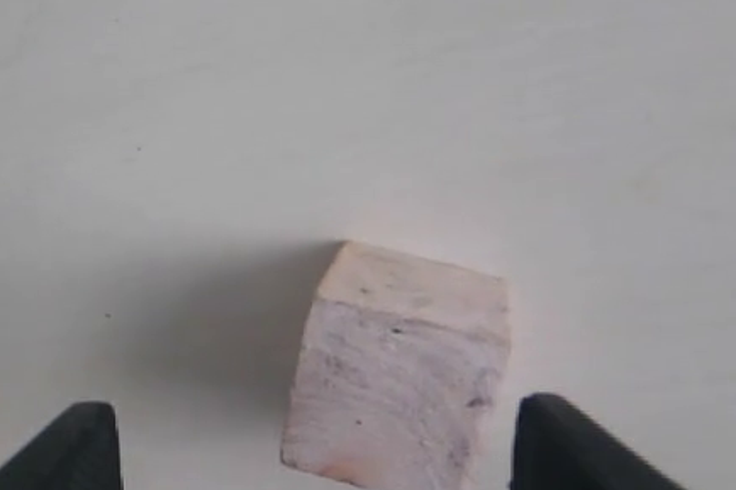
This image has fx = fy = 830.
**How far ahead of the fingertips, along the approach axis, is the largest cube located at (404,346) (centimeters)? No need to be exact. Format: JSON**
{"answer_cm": 4}

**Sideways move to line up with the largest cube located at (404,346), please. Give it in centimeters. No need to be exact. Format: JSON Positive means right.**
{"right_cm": 2}

